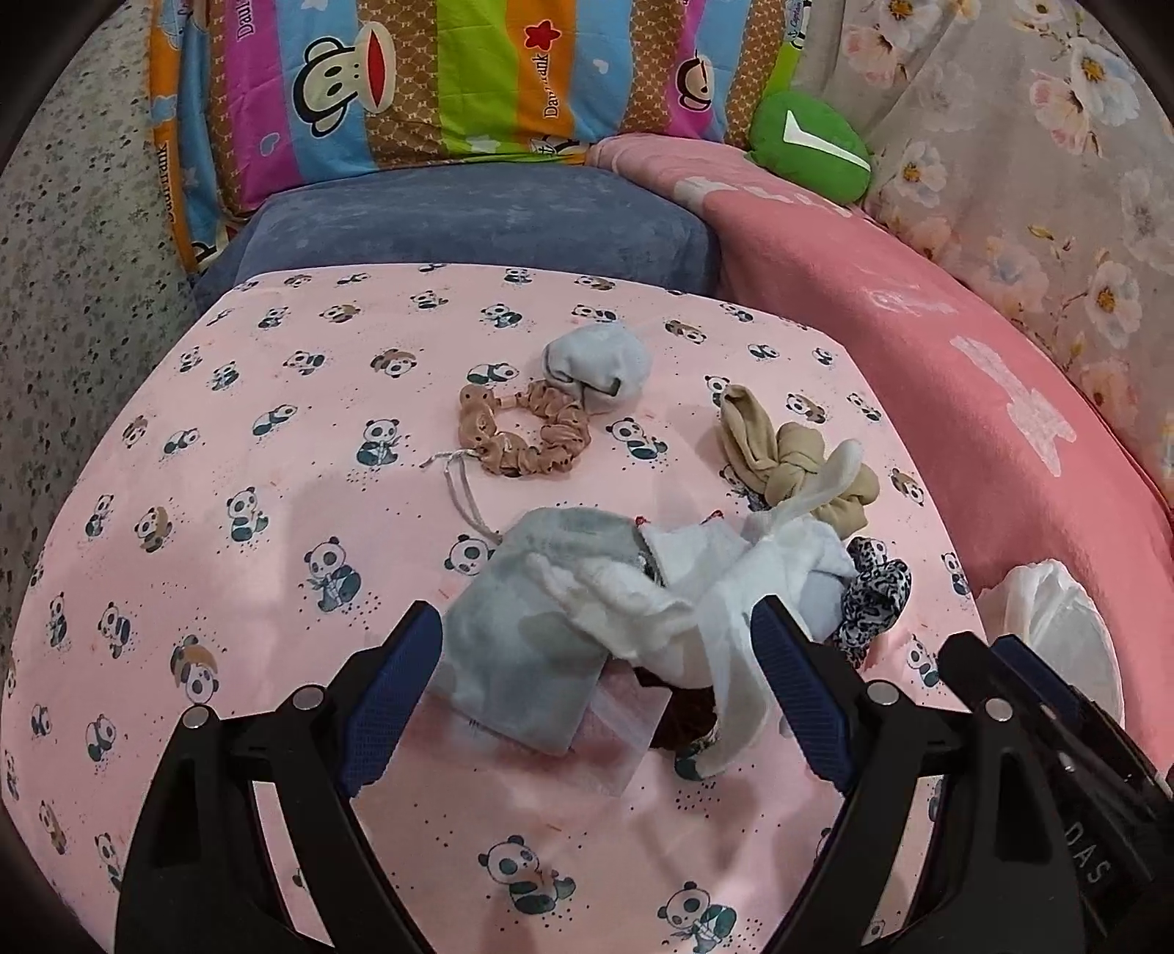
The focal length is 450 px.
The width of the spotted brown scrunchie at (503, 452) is 68 millimetres.
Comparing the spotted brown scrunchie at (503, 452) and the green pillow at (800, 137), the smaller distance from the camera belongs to the spotted brown scrunchie.
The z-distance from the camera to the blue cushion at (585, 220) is 558 millimetres.
